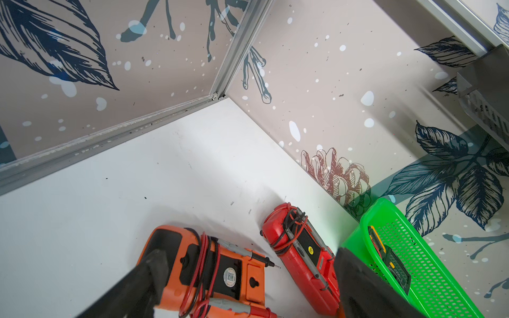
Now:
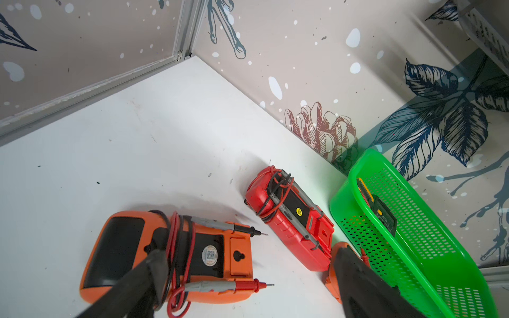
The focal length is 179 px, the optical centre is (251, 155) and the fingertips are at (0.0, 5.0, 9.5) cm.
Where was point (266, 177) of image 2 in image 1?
[283, 212]
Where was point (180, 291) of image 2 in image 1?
[204, 303]
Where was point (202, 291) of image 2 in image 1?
[222, 308]
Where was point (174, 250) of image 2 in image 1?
[203, 267]
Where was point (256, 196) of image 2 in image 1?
[273, 229]
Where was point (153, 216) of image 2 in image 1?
[188, 232]
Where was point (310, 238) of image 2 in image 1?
[319, 277]
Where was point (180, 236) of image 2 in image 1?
[208, 255]
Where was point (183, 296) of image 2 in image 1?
[206, 309]
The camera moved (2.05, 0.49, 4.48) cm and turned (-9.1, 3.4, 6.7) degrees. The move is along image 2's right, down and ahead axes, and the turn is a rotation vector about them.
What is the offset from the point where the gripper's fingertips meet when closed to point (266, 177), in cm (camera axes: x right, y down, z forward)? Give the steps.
Same point in image 1: (283, 212)
Lens distortion: small, but non-square pixels can throw off triangulation
Depth by eye ~ 29.2 cm
Right of the camera ~ 2.5 cm
Down from the camera ~ 3.4 cm
Offset = (right, down, depth) - fingertips = (2.5, 3.4, 29.2) - (0.0, 5.0, 9.5) = (2.5, -1.6, 19.7) cm
Between the fingers? no
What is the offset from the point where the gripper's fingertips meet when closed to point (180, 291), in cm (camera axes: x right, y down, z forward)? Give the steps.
Same point in image 1: (204, 303)
Lens distortion: small
Without the rotation = (204, 303) rotated by (9.1, -3.4, -6.7) degrees = (213, 266)
Parallax in x = 213 - 180 = 33 px
Pixels from centre = 213 - 251 = -38 px
Depth = (focal length * move right - pixels from centre * move ahead) / parallax = (179 * 2.05 - (-38) * 4.48) / 33 = (366.95 - (-170.24)) / 33 = 537.19 / 33 = 16.3 cm
Right of the camera ~ -6.5 cm
Down from the camera ~ 11.6 cm
Offset = (right, down, depth) - fingertips = (-6.5, 11.6, 16.3) - (0.0, 5.0, 9.5) = (-6.5, 6.6, 6.8) cm
Between the fingers? no
